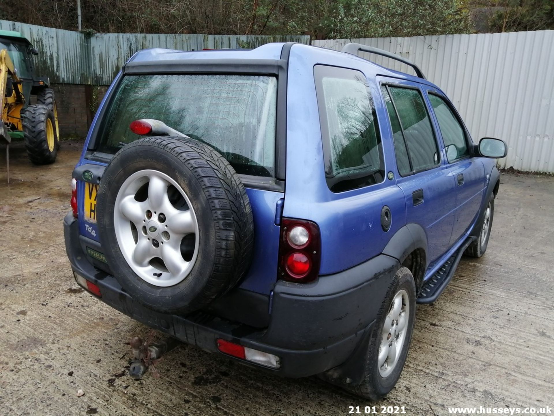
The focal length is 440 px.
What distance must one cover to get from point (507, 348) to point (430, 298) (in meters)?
0.69

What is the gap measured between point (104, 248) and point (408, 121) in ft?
6.51

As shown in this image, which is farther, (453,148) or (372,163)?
(453,148)

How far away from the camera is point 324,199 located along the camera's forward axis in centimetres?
191

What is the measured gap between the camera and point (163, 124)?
2164 millimetres

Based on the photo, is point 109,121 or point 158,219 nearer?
point 158,219

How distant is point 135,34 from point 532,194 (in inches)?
410

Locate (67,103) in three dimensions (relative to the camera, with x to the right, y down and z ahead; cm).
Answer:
(-603, -302, 1260)

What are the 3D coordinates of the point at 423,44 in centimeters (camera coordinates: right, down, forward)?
(328, -365, 978)

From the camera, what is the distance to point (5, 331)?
3047 mm

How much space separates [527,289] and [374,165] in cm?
265

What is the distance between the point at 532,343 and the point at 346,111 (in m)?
2.26

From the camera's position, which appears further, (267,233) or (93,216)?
(93,216)

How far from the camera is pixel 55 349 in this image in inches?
113

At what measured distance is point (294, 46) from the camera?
2078 mm

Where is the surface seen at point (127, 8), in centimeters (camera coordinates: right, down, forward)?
(-496, -660, 1448)

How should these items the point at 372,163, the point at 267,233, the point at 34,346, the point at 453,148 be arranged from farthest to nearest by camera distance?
the point at 453,148 > the point at 34,346 > the point at 372,163 > the point at 267,233

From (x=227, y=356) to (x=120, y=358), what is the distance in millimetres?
1113

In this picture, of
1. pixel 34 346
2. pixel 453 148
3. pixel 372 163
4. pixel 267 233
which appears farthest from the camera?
pixel 453 148

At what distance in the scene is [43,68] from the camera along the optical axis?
11383mm

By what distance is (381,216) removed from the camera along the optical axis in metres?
2.17

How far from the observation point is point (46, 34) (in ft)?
36.8

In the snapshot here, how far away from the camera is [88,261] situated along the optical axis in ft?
8.73
